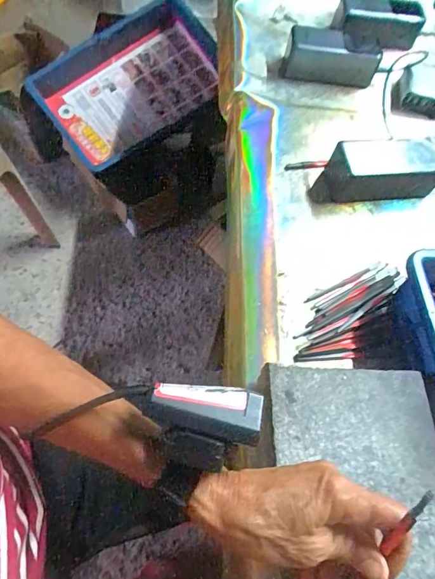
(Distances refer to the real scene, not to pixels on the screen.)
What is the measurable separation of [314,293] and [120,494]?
28.7 centimetres

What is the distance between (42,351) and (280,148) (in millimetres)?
386

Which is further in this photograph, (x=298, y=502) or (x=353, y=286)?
(x=353, y=286)

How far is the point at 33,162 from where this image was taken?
110.5 cm

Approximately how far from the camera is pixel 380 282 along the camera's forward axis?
42.9cm

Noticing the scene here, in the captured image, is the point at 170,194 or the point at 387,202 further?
the point at 170,194

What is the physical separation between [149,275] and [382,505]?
83.5 cm

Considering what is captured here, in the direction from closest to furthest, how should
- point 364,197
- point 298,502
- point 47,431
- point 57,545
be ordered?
1. point 298,502
2. point 47,431
3. point 57,545
4. point 364,197

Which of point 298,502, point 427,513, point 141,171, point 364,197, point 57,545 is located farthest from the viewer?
point 141,171

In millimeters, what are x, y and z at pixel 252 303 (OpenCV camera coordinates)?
(37, 14, 433)

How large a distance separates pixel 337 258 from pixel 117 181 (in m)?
0.698

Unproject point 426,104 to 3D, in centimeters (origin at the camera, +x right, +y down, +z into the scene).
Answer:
(28.8, -25.6, 56.4)

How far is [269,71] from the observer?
59.5 centimetres

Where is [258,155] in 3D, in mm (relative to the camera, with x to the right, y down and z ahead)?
(52, -172, 523)

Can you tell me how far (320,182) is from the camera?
47.7 cm

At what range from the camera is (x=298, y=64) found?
56.7 cm

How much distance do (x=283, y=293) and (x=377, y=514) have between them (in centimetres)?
23.8

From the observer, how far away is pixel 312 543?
223mm

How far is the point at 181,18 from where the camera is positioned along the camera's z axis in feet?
3.075

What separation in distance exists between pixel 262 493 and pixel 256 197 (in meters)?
0.351

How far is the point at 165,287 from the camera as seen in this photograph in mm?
1005

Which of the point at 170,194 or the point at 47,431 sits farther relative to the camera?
the point at 170,194

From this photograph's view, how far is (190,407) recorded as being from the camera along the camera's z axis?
23.3 centimetres
